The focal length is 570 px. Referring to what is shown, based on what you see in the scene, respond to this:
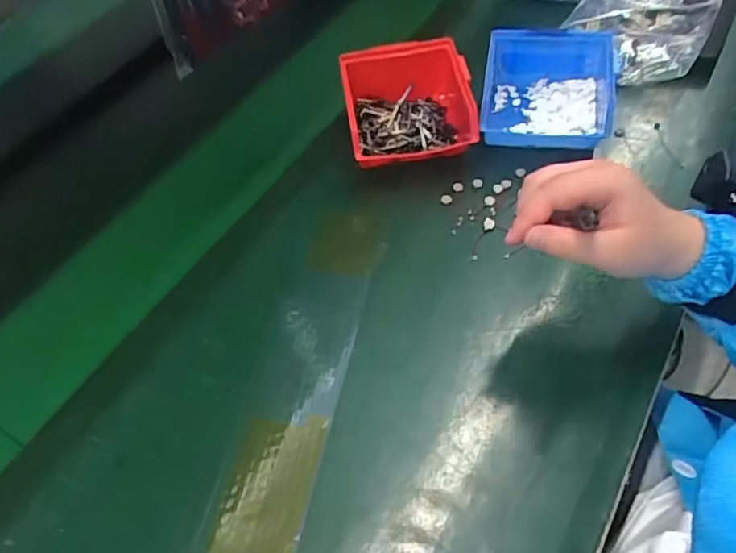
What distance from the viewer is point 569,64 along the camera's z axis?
57.6cm

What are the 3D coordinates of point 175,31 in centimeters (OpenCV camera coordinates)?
(-14.5, -18.5, 42.6)

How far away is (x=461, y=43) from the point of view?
2.672ft

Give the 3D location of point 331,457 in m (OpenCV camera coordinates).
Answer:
(-0.027, 0.132, 0.413)

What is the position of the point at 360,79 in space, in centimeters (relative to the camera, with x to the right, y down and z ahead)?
(-0.8, -20.9, 60.0)

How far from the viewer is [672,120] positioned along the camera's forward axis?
0.566 metres

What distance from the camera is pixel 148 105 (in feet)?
2.031

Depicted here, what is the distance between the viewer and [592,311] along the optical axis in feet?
1.470

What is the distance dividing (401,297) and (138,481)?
0.244m

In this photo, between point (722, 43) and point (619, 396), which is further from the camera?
point (722, 43)

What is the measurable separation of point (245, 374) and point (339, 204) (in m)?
0.185

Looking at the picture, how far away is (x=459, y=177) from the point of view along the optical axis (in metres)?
0.554

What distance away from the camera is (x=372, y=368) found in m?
0.445

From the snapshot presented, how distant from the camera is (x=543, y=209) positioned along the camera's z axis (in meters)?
0.343

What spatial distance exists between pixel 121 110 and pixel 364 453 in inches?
18.07

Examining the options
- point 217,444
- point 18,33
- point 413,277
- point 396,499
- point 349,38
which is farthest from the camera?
point 18,33

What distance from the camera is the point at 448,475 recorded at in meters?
0.390

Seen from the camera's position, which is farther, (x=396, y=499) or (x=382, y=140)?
(x=382, y=140)

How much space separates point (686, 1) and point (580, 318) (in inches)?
15.80

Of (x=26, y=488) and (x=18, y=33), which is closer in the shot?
(x=26, y=488)

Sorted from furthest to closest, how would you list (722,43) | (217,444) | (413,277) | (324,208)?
(722,43)
(324,208)
(413,277)
(217,444)

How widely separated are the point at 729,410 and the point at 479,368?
28.7 cm

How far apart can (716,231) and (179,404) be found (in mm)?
398
